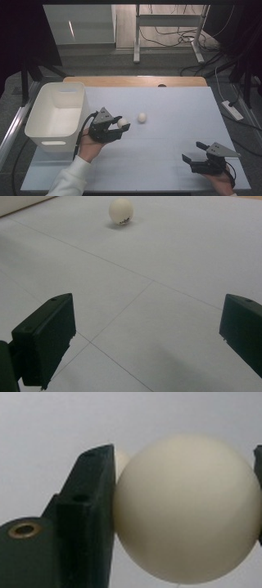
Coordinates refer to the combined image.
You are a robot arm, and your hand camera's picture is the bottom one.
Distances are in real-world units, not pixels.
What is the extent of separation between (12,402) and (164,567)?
32.9 cm

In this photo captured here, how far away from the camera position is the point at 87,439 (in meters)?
0.339

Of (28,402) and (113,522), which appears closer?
(113,522)

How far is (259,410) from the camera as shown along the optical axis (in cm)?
38.2

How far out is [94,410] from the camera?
1.214ft

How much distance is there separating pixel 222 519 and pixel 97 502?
0.034 m

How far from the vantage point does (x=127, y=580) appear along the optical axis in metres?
0.241

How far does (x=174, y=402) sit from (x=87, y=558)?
326 mm

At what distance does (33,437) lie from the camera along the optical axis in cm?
33.8

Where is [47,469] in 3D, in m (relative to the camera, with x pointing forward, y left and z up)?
(0.311, 0.072, 0.017)

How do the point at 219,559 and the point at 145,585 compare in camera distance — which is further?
the point at 145,585

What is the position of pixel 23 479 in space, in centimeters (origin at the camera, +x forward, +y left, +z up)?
(30.3, 9.0, 0.8)

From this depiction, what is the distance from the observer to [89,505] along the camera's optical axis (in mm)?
80

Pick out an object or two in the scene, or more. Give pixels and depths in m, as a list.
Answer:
- cream-white ball [187,508]: 0.092 m

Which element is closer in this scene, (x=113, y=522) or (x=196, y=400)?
(x=113, y=522)

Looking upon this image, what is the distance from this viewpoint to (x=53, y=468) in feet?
1.024

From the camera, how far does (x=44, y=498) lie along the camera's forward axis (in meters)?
0.289

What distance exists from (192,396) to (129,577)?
237mm
